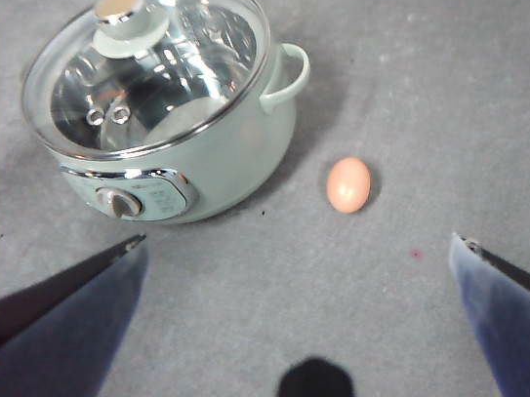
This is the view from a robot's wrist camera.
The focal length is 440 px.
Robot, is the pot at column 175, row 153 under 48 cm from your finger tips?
Yes.
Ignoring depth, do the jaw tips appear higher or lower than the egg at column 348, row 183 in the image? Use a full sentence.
The jaw tips are lower in the image.
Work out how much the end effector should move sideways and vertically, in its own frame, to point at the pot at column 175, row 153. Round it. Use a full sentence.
It's 0.11 m to the left and 0.05 m down in the gripper's frame.
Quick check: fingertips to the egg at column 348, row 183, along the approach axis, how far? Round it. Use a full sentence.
To be level with the egg at column 348, row 183, the gripper must still advance 0.27 m.
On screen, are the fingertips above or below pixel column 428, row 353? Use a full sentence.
The fingertips appear above pixel column 428, row 353 in the shot.
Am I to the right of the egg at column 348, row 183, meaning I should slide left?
No.
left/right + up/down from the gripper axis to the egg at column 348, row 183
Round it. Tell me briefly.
Go 0.04 m to the right and 0.10 m down.
